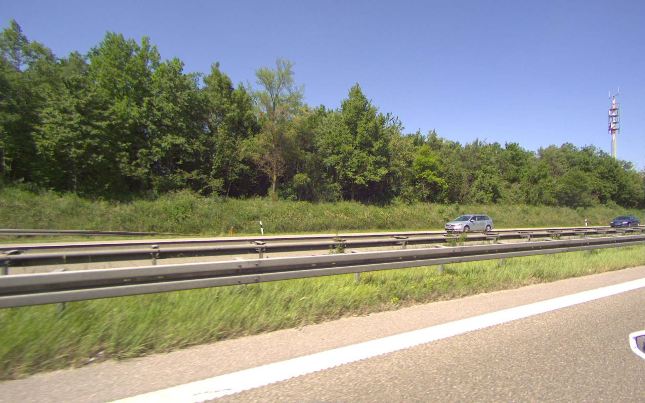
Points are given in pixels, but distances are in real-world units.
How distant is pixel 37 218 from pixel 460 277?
25323 mm

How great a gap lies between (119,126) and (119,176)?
392 cm

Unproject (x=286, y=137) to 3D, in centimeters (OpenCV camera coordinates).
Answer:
(-393, -642, 3325)

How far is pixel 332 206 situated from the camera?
107 feet

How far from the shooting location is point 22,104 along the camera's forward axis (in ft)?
78.6

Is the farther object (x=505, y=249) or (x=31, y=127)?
(x=31, y=127)

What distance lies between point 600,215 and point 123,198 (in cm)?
7362

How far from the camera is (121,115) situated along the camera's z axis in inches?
1026

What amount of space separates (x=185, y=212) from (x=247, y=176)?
1148 cm

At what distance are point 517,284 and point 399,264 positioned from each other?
2.47 m

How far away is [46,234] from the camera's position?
20277 millimetres

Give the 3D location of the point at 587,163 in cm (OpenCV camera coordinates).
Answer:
(5938, -886, 7473)

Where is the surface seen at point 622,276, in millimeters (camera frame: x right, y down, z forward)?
(6377, 1506, 7095)

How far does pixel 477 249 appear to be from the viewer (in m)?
6.66

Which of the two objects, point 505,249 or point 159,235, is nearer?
point 505,249

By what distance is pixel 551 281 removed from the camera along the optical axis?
654 cm

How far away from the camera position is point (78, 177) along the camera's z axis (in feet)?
83.5

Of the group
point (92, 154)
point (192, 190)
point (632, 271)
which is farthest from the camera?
point (192, 190)

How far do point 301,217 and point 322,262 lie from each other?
25.2 meters

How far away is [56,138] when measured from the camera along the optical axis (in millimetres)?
22552

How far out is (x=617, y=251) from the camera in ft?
29.5

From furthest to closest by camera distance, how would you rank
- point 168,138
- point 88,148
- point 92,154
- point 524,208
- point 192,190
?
point 524,208 > point 192,190 > point 168,138 > point 88,148 > point 92,154

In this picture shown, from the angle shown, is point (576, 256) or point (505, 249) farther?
point (576, 256)
